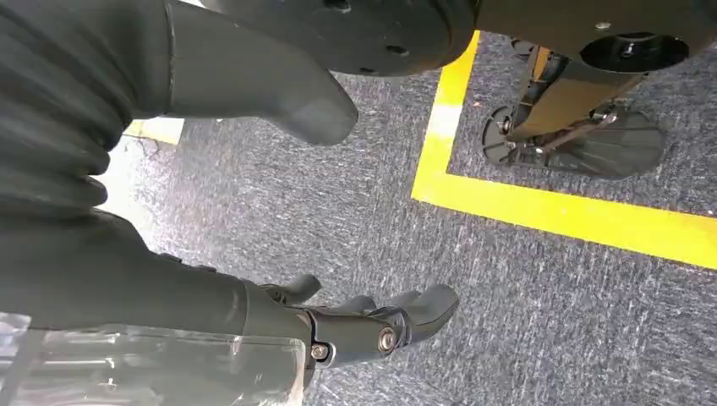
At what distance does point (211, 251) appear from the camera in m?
1.18

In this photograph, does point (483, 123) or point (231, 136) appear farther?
point (231, 136)

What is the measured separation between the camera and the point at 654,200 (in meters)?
0.49

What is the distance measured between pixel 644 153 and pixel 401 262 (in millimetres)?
432

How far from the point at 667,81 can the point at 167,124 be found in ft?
4.99

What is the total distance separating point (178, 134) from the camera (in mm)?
1387

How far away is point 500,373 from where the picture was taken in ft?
1.95

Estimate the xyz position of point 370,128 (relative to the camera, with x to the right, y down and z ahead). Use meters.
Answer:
(0.026, -0.172, 0.820)

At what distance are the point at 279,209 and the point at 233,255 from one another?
0.24 m

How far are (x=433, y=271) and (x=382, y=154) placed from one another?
271 mm

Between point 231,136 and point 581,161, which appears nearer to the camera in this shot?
point 581,161

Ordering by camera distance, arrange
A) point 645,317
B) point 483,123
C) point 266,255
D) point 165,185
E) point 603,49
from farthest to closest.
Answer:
point 165,185, point 266,255, point 483,123, point 645,317, point 603,49

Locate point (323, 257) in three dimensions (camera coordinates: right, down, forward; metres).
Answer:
(-0.084, 0.123, 0.871)

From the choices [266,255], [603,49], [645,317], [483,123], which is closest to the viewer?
[603,49]

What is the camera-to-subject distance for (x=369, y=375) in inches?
29.52

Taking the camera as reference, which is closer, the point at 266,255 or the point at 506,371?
the point at 506,371

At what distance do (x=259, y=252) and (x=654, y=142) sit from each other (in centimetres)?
89.0

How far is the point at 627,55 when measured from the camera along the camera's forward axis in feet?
0.72

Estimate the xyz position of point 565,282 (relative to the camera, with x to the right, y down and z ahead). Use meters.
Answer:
(0.312, 0.117, 0.549)

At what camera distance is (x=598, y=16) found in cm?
17.6

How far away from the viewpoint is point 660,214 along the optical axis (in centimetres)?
48.6

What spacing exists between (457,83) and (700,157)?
1.260ft

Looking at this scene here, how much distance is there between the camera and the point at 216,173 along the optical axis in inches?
47.22
